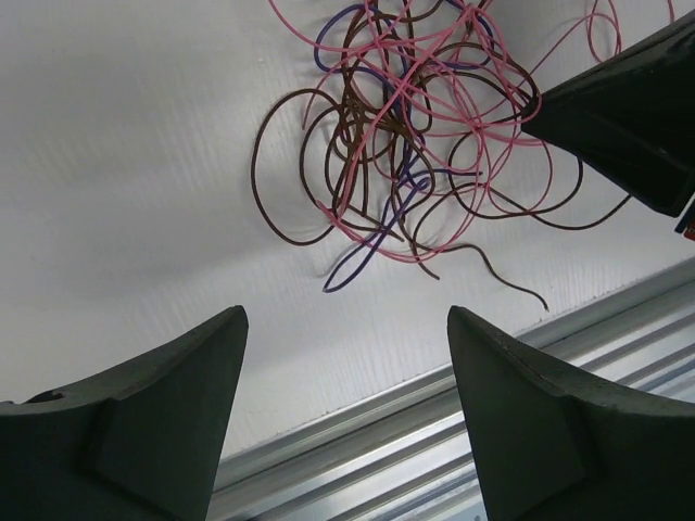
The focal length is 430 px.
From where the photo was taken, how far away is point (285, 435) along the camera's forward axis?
0.252 meters

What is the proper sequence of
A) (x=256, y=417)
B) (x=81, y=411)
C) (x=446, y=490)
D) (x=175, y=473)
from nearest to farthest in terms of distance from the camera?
(x=81, y=411) → (x=175, y=473) → (x=256, y=417) → (x=446, y=490)

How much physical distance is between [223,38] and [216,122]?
0.112 ft

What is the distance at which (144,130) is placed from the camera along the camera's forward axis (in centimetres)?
18.0

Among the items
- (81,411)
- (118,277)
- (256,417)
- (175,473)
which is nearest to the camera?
(81,411)

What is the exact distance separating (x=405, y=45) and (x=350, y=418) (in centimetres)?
21.0

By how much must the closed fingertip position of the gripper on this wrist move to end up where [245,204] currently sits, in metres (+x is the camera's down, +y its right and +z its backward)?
(-0.049, -0.042, -0.052)

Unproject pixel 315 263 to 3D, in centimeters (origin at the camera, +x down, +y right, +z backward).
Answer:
(-0.4, -1.1, -22.1)

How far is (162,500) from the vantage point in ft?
0.283

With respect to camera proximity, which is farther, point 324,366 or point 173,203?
point 324,366

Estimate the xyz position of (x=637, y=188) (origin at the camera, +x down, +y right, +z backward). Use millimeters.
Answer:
(-35, 126, -172)

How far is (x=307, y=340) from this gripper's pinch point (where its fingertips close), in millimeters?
89

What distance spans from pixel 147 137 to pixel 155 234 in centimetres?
4.3

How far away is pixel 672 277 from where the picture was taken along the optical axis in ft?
1.002

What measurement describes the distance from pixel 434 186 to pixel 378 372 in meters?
0.114

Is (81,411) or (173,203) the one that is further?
(173,203)

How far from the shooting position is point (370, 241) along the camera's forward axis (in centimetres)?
22.6

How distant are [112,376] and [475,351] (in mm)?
90

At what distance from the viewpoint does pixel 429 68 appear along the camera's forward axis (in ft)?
0.675

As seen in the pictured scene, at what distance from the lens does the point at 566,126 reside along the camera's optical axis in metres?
0.188

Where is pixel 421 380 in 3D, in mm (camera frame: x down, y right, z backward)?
(70, 54, -269)

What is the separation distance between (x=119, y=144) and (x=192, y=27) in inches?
2.26

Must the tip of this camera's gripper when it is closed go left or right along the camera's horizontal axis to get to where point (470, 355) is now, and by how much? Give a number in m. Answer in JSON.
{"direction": "right", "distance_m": 0.040}

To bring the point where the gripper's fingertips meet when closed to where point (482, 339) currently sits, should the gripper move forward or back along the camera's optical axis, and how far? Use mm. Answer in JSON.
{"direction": "back", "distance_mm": 39}

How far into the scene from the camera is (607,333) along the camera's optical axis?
303 mm

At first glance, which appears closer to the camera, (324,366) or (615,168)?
(615,168)

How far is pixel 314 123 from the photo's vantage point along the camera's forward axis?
0.199 meters
